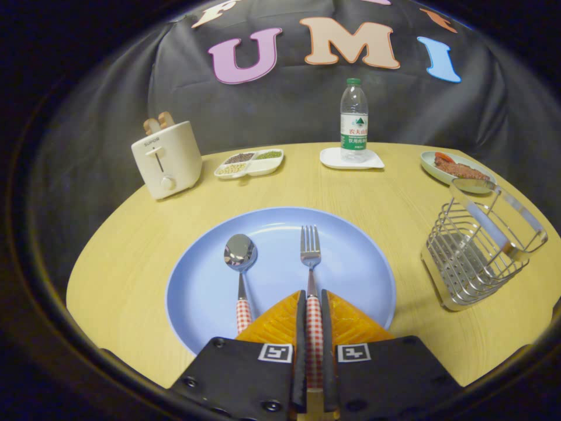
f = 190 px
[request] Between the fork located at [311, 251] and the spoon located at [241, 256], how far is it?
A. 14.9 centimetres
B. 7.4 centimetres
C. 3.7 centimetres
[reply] B
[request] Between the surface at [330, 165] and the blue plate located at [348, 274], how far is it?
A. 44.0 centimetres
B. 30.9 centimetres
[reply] B
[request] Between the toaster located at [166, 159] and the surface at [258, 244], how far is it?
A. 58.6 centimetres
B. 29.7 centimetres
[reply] B
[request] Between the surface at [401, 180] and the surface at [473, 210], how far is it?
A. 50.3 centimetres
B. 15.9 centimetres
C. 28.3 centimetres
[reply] C
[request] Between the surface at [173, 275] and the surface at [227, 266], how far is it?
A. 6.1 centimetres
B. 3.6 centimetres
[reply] A
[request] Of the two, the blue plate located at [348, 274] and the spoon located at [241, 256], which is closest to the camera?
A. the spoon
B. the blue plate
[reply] B
